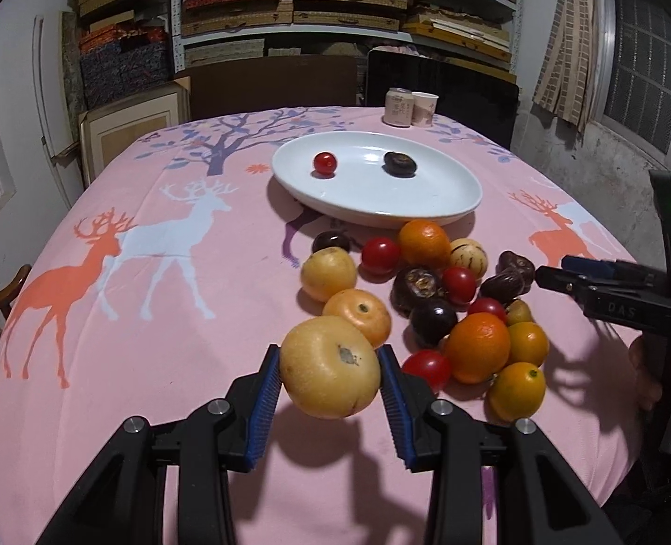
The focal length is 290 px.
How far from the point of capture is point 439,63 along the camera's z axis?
3.691 ft

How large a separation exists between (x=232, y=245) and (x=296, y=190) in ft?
0.257

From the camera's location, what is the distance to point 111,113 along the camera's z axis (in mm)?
943

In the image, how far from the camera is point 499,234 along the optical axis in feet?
0.993

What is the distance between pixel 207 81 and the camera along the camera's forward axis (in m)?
1.061

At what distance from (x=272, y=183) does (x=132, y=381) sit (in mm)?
276

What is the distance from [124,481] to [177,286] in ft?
0.631

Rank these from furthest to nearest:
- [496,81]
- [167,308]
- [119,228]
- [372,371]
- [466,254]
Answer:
[496,81]
[119,228]
[466,254]
[167,308]
[372,371]

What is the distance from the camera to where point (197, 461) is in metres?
0.050

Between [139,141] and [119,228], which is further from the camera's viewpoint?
[139,141]

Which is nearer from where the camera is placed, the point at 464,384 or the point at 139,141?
the point at 464,384

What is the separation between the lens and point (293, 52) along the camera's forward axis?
3.683 feet

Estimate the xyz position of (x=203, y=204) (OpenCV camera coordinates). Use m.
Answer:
(-0.152, -0.080, 0.304)

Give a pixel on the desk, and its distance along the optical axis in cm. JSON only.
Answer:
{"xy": [146, 348], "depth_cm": 16.5}

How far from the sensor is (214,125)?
1.834ft

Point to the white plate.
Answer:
(427, 208)

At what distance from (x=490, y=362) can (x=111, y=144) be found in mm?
1655

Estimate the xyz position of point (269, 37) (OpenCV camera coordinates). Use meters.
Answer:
(-0.313, -1.164, 1.045)

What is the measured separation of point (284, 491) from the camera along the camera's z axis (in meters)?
0.114
